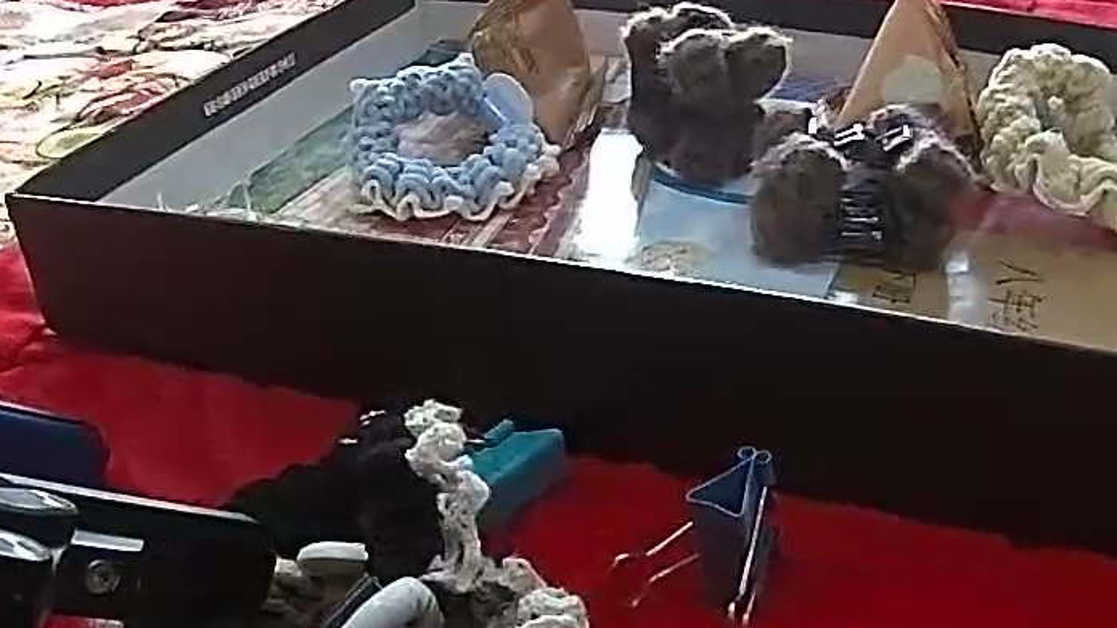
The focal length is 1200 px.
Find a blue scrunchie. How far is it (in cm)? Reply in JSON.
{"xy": [394, 180], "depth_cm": 31.7}
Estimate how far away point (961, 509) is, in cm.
21.2
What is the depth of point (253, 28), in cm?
51.7
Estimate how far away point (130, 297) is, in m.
0.28
